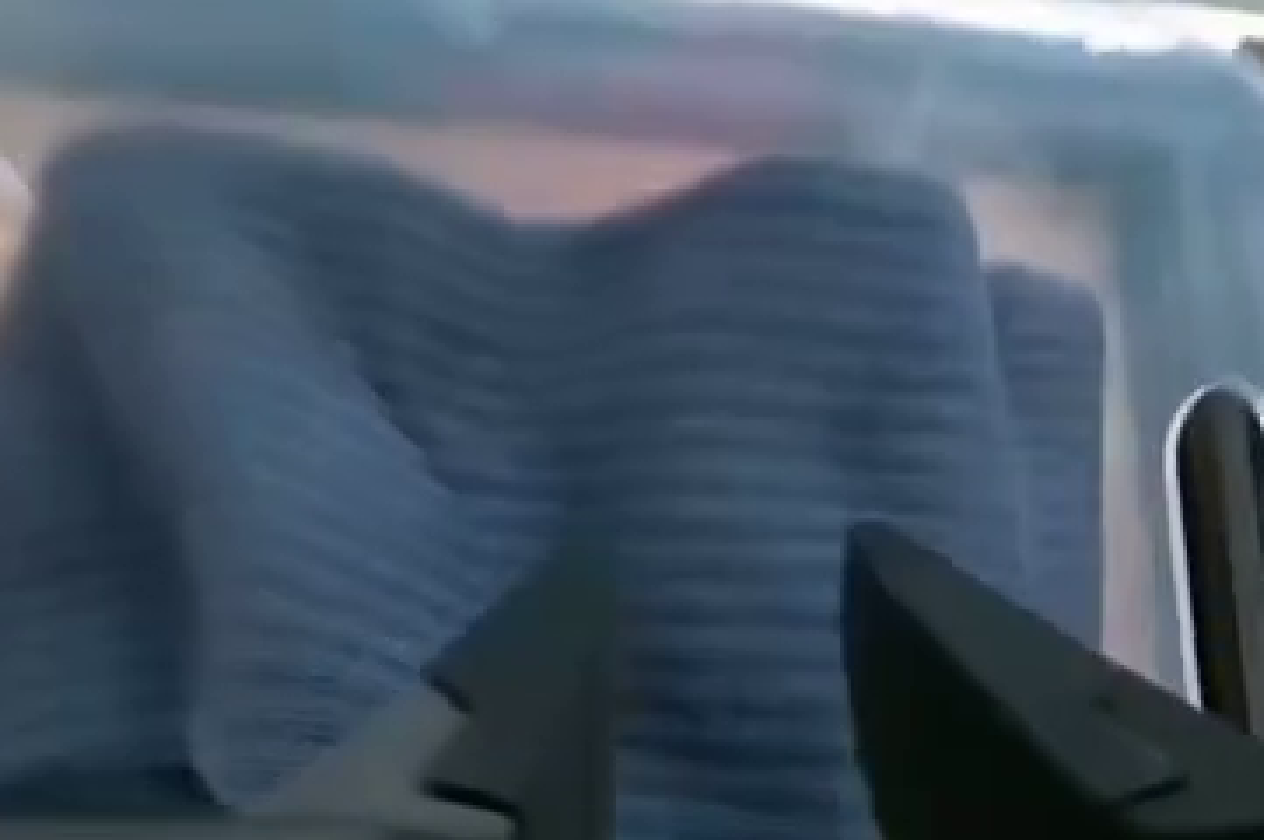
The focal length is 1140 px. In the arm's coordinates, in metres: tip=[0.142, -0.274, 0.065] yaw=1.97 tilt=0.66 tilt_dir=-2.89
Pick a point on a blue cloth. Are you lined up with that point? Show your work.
Blue cloth: pixel (544, 442)
Where the gripper would land if it went straight down: (703, 589)
Gap right in the picture ≈ -0.018 m
Gap up in the picture ≈ 0.019 m
Picture right, in the arm's axes = (cos(yaw), sin(yaw)) = (cos(1.97), sin(1.97)) = (-0.389, 0.921)
Picture up, in the arm's axes = (-sin(yaw), cos(yaw)) = (-0.921, -0.389)
Move = gap right × picture right + gap up × picture up = -0.018 × (-0.389, 0.921) + 0.019 × (-0.921, -0.389) = (-0.010, -0.024) m
Goal = tip + move = (0.142, -0.274) + (-0.010, -0.024) = (0.132, -0.298) m
Length of the move = √((-0.010)² + (-0.024)²) = 0.026 m
Lined up (within 0.02 m)? 0.026 ≥ 0.02, so no
